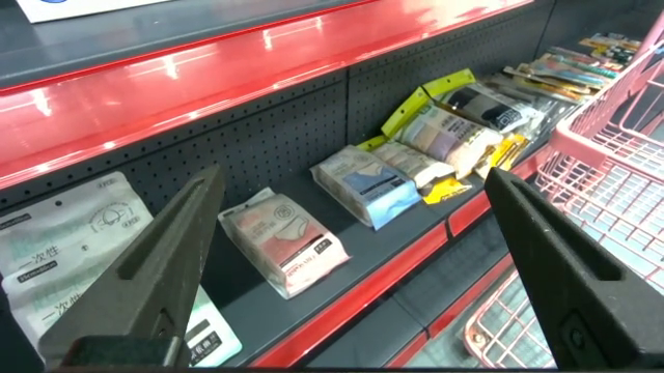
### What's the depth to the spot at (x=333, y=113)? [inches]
27.4 in

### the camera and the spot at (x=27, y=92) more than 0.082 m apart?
yes

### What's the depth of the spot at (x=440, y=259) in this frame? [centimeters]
98.2 cm

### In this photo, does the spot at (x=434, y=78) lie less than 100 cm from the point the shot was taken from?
yes

